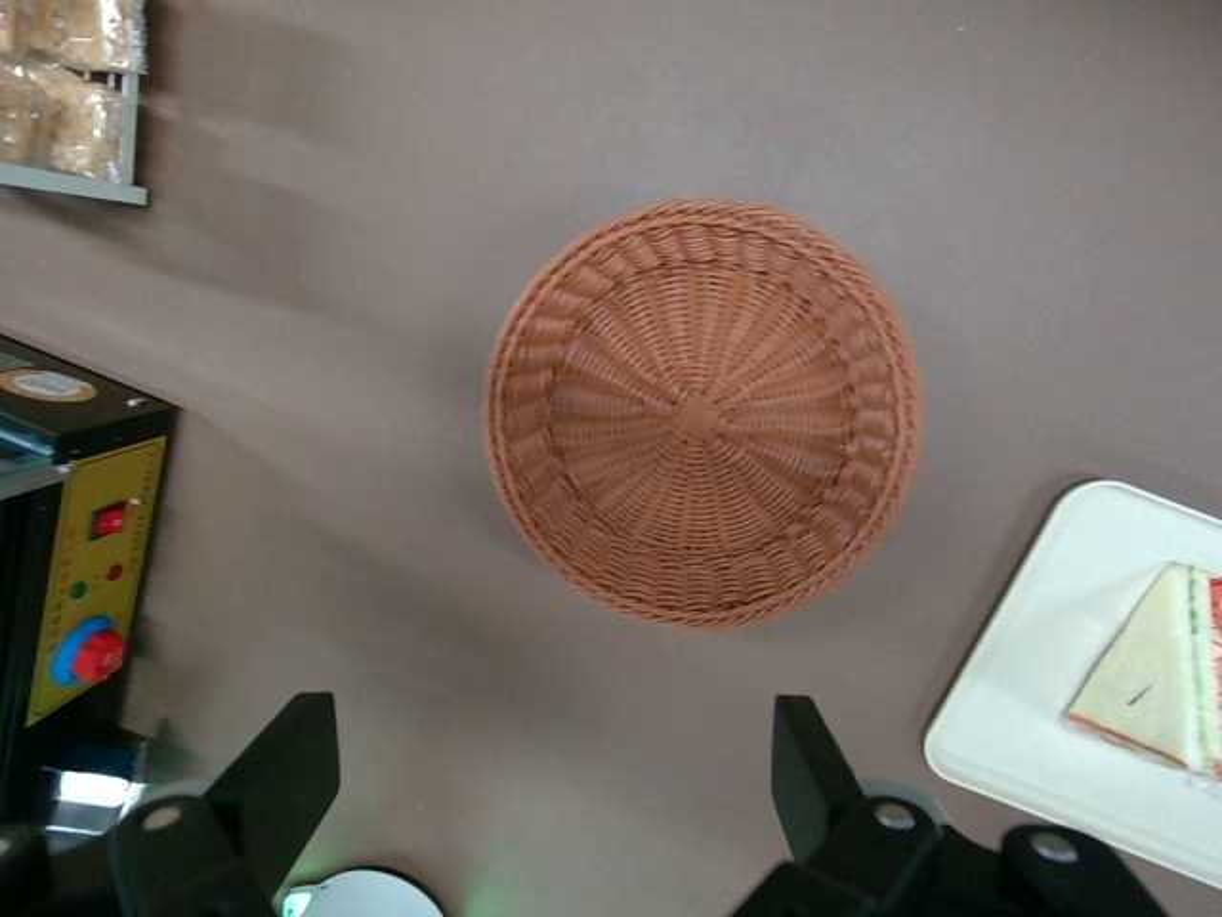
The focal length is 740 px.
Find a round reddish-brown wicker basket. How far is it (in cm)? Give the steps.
Pixel: (707, 392)
Edges: (487, 413), (921, 413)
Size in the image = 921 - 487 = 434 px
Actual size ≈ 28.8 cm
Distance from the camera = focal length · actual size / size in the image = 740 · 28.8 / 434 = 49.1 cm
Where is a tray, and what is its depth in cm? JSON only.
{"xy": [999, 740], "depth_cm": 58.0}
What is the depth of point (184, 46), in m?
0.539
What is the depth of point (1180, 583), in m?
0.531
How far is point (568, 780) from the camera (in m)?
0.647
